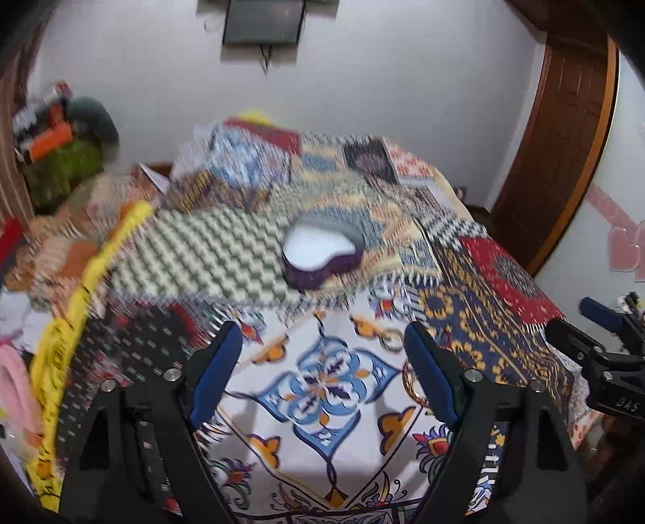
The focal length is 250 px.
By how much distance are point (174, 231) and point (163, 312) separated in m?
0.13

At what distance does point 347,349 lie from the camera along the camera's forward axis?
19.0 centimetres

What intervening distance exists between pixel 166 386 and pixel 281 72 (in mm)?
1451

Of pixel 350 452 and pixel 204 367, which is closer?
pixel 204 367

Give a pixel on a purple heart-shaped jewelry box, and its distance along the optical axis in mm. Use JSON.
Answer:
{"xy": [321, 254], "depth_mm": 285}

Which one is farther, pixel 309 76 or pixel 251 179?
pixel 309 76

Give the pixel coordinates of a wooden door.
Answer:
[565,134]

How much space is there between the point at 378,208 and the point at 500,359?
0.30 meters

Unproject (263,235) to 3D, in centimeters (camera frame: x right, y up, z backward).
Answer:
(-8.1, 3.3, -33.0)

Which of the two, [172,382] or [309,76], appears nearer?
[172,382]

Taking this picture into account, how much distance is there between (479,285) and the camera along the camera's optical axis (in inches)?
10.92

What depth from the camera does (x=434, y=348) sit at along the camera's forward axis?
0.279ft

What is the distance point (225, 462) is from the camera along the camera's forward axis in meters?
0.12

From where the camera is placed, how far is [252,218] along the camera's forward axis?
0.38 m

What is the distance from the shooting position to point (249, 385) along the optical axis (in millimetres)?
177

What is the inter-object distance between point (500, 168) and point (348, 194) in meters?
2.11

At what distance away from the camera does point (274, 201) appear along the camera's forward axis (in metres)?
0.47

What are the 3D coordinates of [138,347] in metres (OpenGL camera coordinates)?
(-0.191, -0.091, -0.191)

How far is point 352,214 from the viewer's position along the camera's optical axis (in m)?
0.39
